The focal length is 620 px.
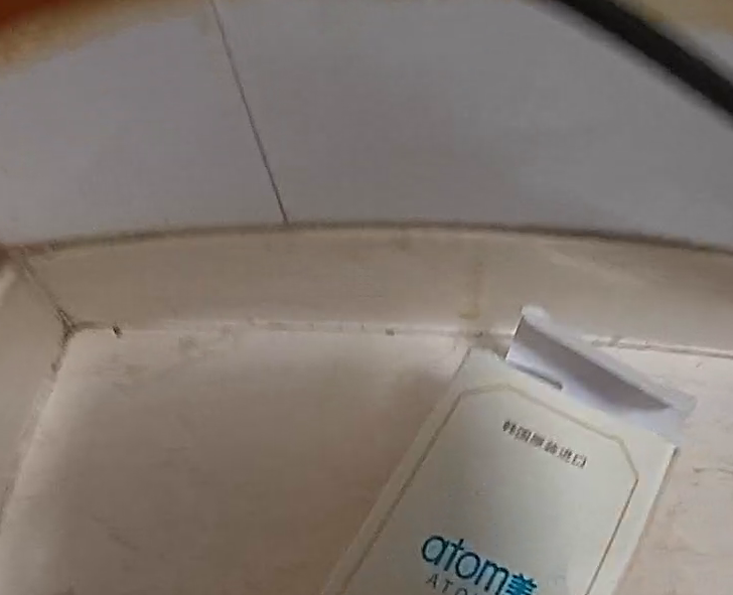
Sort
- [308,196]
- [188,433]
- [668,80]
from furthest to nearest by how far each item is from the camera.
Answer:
[188,433], [308,196], [668,80]

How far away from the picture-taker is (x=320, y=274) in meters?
0.186

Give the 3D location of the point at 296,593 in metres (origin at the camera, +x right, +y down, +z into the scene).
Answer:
(-0.019, 0.079, 0.153)

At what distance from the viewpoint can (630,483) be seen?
119 mm

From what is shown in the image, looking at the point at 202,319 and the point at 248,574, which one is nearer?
the point at 248,574

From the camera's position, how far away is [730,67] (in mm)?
104

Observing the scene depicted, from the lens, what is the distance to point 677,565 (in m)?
0.142

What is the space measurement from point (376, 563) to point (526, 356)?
6.5 centimetres

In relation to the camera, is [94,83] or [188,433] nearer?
[94,83]

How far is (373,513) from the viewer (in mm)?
123

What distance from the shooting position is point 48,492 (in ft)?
0.605

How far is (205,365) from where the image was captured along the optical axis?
205mm

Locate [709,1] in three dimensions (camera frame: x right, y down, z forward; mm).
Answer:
(62, -61, 95)

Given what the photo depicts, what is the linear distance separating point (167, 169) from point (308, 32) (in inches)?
2.24

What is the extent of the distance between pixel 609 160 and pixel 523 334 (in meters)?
0.049

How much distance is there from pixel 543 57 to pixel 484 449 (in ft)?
0.277

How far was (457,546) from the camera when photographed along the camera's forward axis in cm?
11.4

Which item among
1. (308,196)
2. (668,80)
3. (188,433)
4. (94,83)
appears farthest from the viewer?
(188,433)

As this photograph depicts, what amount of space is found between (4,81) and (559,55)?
0.427 feet

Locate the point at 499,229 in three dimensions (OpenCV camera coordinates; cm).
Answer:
(3.5, -1.9, 16.2)

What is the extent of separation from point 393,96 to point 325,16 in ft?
0.079

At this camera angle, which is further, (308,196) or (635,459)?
(308,196)

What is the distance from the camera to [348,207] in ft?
0.537
